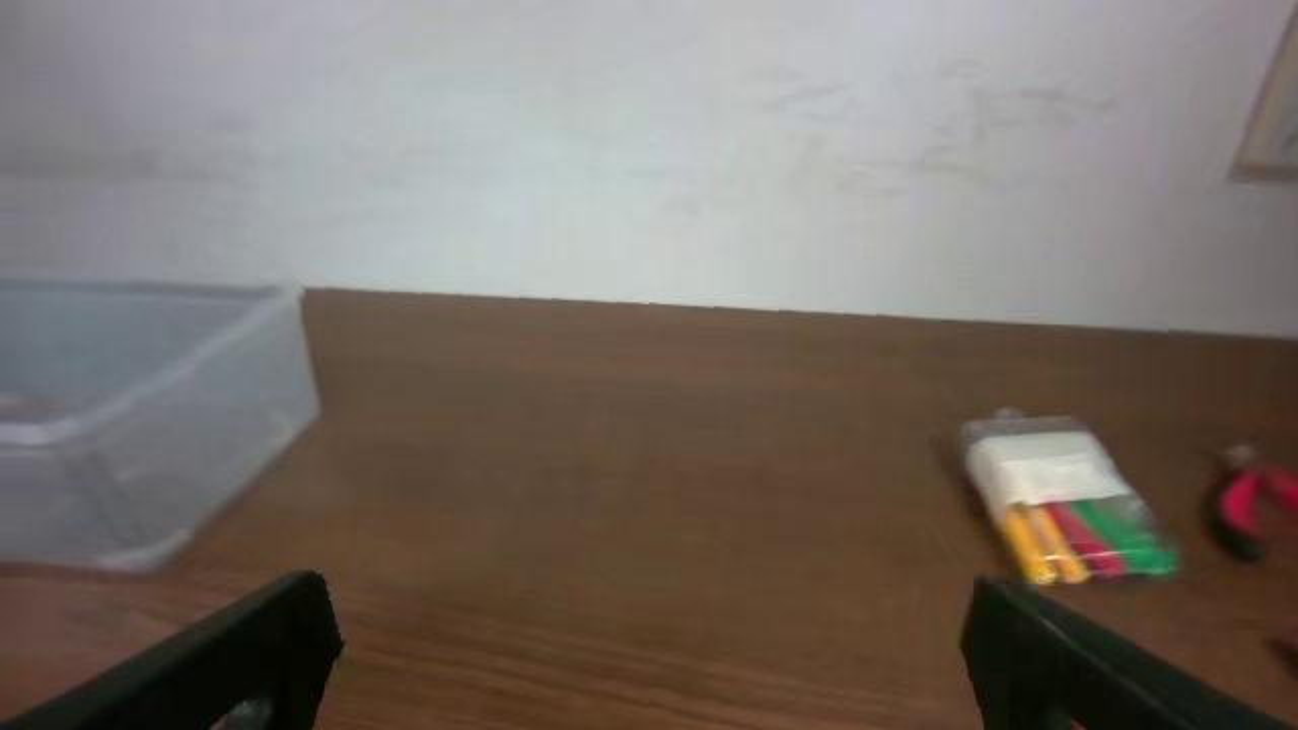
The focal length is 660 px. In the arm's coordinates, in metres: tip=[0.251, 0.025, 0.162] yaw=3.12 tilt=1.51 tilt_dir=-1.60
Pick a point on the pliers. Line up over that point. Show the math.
Pliers: at (1256, 503)
Going straight down, the gripper lands: below the image
Offset right in the image: about 0.338 m
Offset up in the image: about 0.216 m
Image right, in the arm's axes = (cos(yaw), sin(yaw)) = (cos(3.12), sin(3.12)) = (-1.000, 0.022)
Image up, in the arm's axes = (-sin(yaw), cos(yaw)) = (-0.022, -1.000)
Move = offset right * image right + offset up * image up = 0.338 * (-1.000, 0.022) + 0.216 * (-0.022, -1.000) = (-0.343, -0.209) m
New position = tip + move = (0.251, 0.025) + (-0.343, -0.209) = (-0.092, -0.184) m
Length of the move = sqrt((-0.343)^2 + (-0.209)^2) = 0.402 m
Lined up before moving (within 0.02 m)? 0.402 >= 0.02, so no
